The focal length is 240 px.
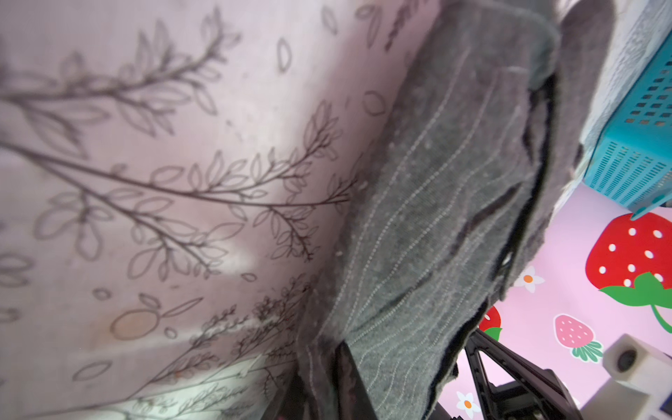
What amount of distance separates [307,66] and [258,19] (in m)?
0.012

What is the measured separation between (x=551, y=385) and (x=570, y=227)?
536 millimetres

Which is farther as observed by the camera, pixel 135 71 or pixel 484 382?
pixel 484 382

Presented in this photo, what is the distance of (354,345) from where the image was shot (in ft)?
0.324

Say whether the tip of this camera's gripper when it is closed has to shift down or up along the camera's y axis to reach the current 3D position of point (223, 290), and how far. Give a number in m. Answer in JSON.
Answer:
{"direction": "up", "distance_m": 0.033}

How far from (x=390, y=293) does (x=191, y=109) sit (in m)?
0.086

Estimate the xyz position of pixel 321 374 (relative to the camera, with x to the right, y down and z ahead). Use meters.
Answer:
(-0.002, 0.048, 0.078)

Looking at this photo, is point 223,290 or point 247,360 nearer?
point 223,290

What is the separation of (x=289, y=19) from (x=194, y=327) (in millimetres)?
74

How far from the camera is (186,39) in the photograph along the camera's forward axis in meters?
0.038

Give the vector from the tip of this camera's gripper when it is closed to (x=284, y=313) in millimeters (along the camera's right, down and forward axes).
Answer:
(-15, -19, -7)

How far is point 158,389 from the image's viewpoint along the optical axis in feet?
0.225

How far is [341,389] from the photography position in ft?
0.229

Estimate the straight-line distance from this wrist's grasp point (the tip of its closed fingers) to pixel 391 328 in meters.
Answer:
0.034

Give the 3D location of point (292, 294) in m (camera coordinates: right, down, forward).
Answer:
(-0.012, 0.025, 0.085)

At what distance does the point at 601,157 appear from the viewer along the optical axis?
39.9 centimetres

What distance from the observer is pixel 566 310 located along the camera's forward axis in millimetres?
559

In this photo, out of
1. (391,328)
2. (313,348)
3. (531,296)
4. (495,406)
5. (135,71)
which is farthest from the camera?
(531,296)

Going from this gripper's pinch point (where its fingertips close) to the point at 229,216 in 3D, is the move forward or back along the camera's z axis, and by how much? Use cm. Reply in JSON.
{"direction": "back", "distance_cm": 3.8}

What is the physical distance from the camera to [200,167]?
47 mm

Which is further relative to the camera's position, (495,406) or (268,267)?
(495,406)

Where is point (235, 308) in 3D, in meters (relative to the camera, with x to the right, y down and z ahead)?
(-0.028, 0.025, 0.072)

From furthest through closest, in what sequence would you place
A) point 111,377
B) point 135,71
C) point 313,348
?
1. point 313,348
2. point 111,377
3. point 135,71

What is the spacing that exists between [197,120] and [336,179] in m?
0.037

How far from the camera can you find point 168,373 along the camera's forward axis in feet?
0.223

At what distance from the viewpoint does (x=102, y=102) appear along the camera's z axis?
36 mm

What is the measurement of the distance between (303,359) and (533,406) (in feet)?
0.788
